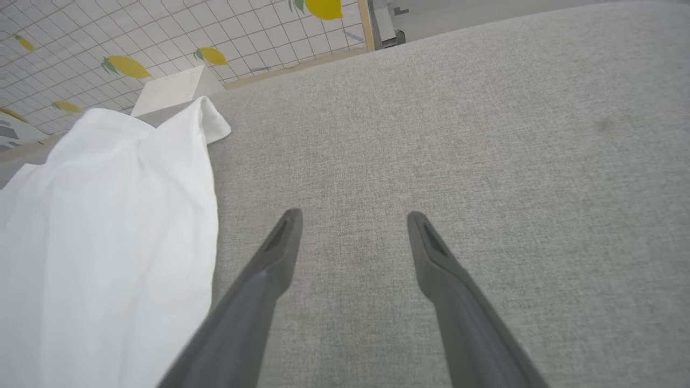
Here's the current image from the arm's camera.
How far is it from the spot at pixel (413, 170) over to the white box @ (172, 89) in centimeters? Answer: around 79.9 centimeters
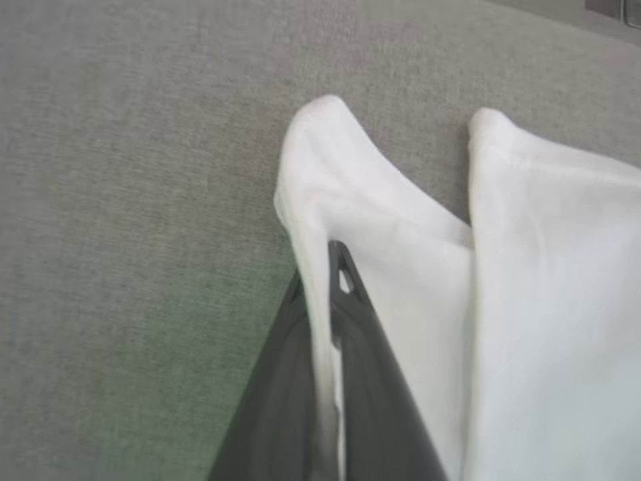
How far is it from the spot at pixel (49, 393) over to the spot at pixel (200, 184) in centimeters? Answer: around 8.2 centimeters
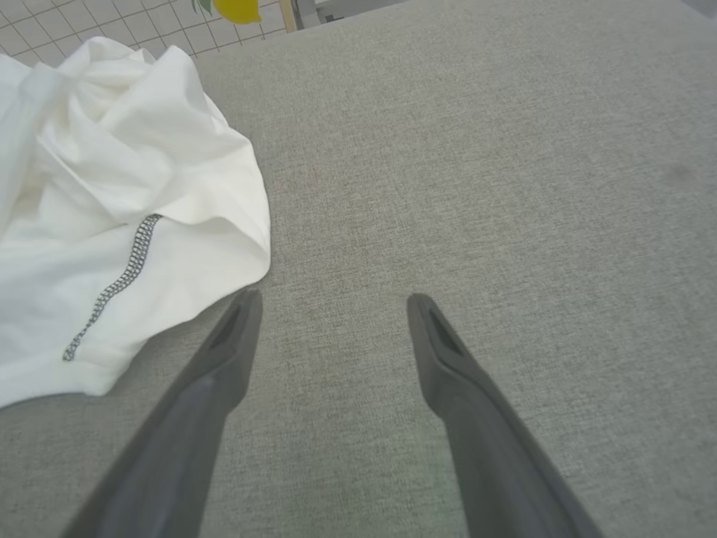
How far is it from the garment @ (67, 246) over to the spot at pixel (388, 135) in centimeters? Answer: around 17.3 centimeters
